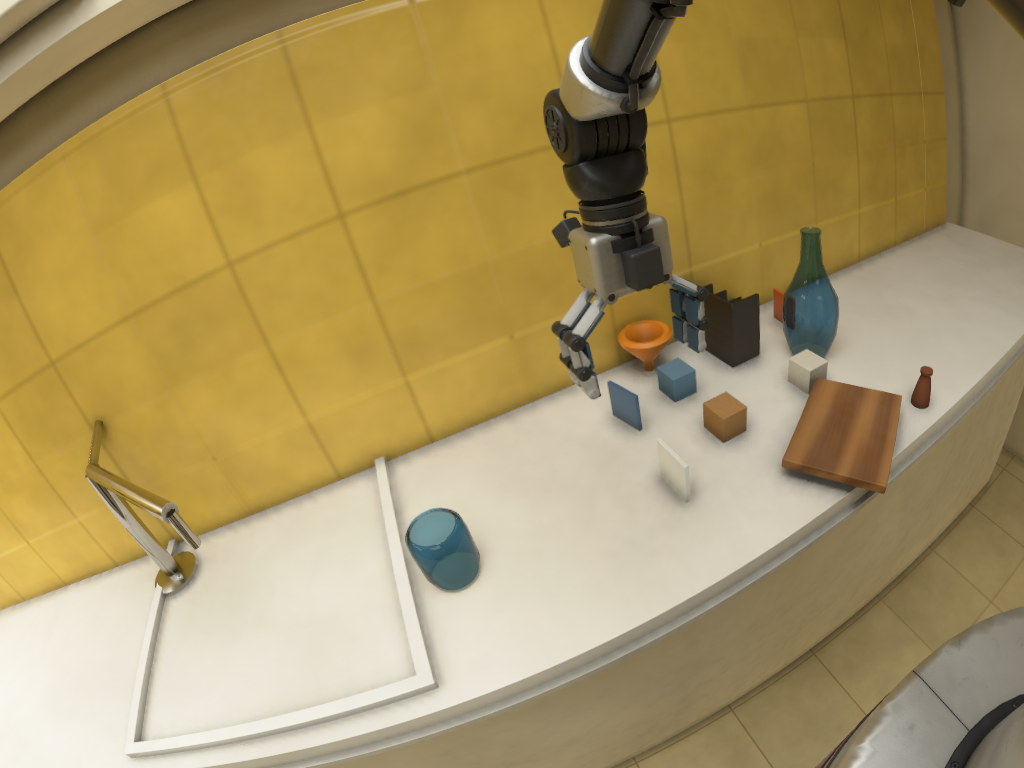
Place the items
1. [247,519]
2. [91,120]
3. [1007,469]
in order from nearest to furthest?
1. [91,120]
2. [247,519]
3. [1007,469]

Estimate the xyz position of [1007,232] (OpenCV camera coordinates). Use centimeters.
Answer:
(178.4, -54.5, 112.3)

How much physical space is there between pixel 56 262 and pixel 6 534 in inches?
27.22

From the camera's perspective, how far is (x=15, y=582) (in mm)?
743

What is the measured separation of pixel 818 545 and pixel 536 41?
1032 millimetres

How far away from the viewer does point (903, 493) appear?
2.946 feet

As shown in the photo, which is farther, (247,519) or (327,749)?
(247,519)

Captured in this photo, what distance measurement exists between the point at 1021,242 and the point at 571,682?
2015mm

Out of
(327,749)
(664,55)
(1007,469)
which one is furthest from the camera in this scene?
(1007,469)

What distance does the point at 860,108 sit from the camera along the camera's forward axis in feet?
3.001

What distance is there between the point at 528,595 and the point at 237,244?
2.180 ft

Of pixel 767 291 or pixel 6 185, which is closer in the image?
pixel 6 185

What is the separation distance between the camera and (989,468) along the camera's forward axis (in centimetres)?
124.1

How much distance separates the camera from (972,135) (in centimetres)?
110.1

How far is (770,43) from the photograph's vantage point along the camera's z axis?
0.782 m

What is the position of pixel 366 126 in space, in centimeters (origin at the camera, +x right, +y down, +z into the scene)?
(-21.9, -38.7, 66.8)

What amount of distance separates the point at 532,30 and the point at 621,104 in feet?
1.669

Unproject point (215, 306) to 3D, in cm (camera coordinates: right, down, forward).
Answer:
(-47.7, -12.5, 70.7)

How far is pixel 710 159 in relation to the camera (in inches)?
34.04

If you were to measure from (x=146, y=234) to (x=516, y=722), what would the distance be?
1.012m

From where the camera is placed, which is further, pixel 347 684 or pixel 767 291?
pixel 767 291

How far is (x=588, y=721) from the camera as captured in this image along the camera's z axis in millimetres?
832

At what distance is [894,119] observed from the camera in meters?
0.961
